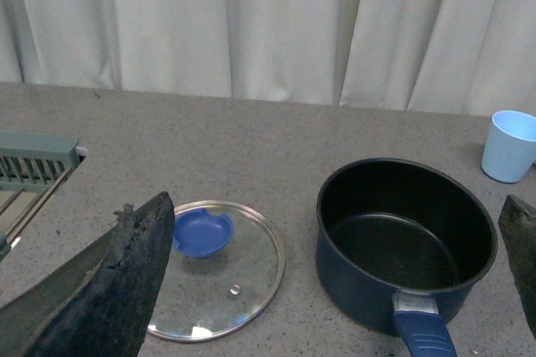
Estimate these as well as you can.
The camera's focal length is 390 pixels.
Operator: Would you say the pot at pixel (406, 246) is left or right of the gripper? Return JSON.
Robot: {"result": "right"}
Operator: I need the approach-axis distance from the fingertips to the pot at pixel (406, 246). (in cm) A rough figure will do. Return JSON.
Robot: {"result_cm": 24}
